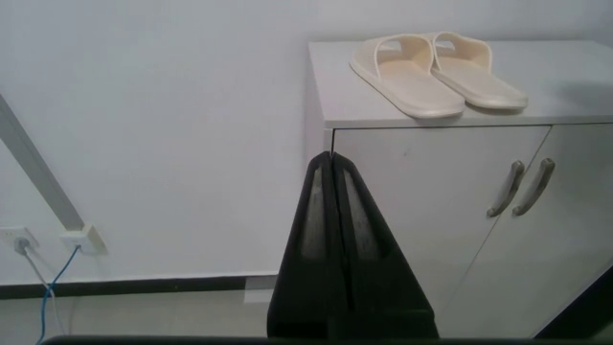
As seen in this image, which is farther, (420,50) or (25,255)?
(25,255)

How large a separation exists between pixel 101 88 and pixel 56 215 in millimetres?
317

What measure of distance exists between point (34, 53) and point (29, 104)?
9.6cm

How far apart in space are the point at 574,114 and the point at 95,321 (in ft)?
3.42

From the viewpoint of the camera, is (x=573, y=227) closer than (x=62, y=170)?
Yes

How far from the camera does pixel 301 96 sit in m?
0.54

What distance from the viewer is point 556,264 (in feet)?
1.58

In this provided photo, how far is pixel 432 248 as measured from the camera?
42.5 centimetres

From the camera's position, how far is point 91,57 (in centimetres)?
47.5

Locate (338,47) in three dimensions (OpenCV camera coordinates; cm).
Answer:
(5.1, -18.8, 45.7)

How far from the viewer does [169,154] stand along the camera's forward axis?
23.19 inches

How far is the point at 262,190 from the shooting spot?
0.66 metres

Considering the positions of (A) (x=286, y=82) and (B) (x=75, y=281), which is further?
(B) (x=75, y=281)

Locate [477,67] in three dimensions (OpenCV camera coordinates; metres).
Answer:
(0.203, -0.127, 0.362)

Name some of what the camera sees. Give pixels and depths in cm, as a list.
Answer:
- paired handles [513,185]: 34.6 cm
- cabinet [383,105]: 30.7 cm

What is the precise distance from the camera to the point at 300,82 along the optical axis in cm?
52.1

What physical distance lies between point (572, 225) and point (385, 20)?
39.6 cm

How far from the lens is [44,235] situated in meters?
0.70
